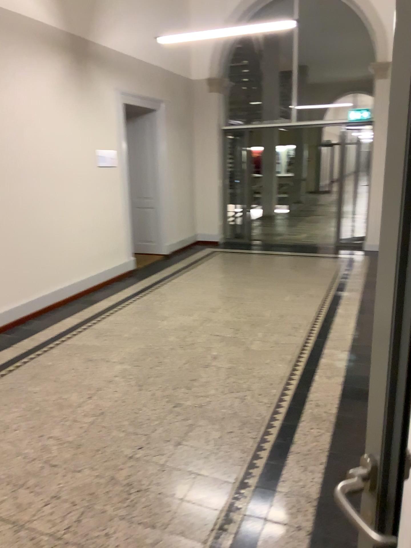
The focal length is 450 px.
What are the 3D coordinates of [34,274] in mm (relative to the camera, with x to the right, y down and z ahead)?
(-1832, 65, 4867)

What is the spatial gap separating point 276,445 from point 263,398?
53cm

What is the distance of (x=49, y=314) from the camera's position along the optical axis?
15.6 feet

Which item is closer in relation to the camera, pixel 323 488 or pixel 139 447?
pixel 323 488

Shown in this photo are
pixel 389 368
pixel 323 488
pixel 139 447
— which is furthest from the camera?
pixel 139 447

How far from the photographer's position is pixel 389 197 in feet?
2.19

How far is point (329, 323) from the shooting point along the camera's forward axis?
4391 millimetres

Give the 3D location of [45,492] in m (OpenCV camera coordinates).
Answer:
(-0.79, 1.10, 2.23)

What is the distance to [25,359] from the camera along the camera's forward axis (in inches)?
147

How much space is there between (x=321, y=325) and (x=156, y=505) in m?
2.64

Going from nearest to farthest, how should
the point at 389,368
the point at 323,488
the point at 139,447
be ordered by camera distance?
the point at 389,368 < the point at 323,488 < the point at 139,447

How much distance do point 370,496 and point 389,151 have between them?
1.95 ft

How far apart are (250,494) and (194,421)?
2.29 ft

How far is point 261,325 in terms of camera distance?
14.4ft

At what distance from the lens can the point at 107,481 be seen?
2.30m

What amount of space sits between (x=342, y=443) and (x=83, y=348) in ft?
7.55

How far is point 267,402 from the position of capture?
3.03 meters

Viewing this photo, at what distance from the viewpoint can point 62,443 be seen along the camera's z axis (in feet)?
8.59

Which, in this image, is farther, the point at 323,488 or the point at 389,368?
the point at 323,488

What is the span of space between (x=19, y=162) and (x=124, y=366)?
7.92 feet

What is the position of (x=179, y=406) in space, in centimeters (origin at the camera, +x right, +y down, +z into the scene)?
(-16, 91, 298)

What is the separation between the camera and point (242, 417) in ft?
9.36

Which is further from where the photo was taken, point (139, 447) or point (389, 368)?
point (139, 447)
